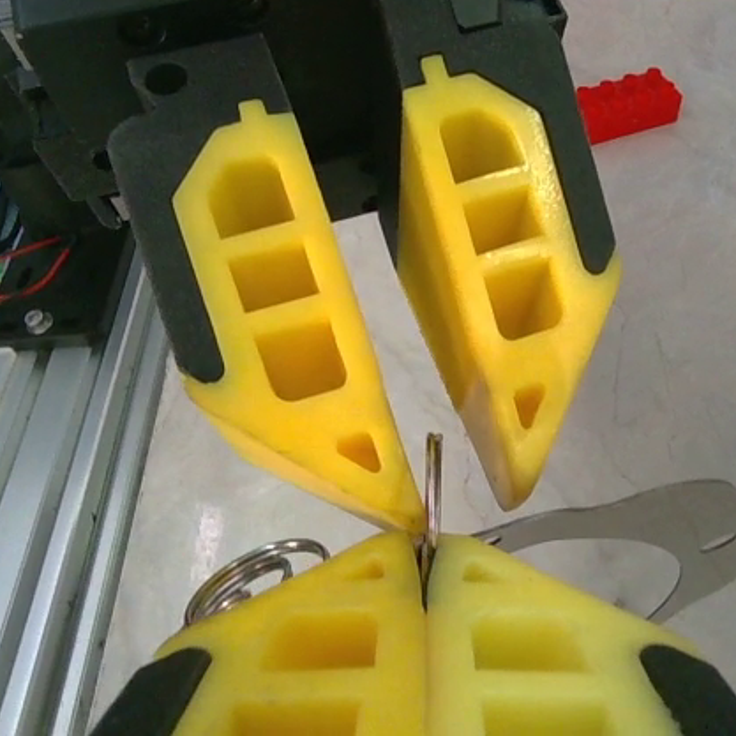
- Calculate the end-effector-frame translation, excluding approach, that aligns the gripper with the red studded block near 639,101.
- 13.4 cm right, 0.3 cm up
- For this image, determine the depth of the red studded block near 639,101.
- Approx. 42.1 cm
